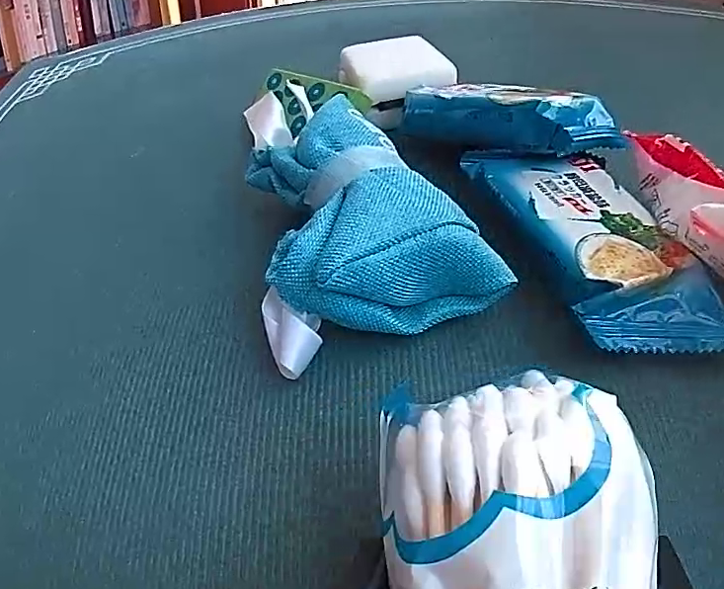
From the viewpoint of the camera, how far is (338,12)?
0.453 metres

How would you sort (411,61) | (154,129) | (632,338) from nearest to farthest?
1. (632,338)
2. (411,61)
3. (154,129)

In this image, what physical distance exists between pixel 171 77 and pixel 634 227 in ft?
1.075

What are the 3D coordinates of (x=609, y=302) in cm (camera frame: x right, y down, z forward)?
(7.0, 0.1, 16.4)

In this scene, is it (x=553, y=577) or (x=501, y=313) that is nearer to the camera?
(x=553, y=577)

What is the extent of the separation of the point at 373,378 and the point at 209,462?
0.053 meters

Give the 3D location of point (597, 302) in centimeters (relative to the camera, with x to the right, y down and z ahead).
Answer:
(6.6, 0.2, 16.4)

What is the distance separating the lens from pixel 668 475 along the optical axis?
0.455 ft

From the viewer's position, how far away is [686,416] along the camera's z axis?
15.1cm

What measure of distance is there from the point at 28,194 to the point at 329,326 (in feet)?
0.724

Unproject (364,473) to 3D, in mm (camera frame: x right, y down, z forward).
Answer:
(0, 46, 153)

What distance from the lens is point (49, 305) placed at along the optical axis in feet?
0.738

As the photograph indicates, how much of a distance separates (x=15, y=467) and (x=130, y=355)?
0.055 meters

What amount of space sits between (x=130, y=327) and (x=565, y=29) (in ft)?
1.173

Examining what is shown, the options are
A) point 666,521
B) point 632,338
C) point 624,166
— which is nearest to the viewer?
point 666,521

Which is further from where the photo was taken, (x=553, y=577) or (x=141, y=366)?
(x=141, y=366)

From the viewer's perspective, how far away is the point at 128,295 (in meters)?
0.220

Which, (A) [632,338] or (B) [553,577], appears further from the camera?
(A) [632,338]

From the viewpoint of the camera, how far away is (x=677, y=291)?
0.166 m

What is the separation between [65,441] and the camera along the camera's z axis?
17.4cm

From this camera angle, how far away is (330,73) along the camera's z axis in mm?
354

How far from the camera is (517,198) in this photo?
0.658 feet

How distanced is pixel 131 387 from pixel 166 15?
4.123 feet
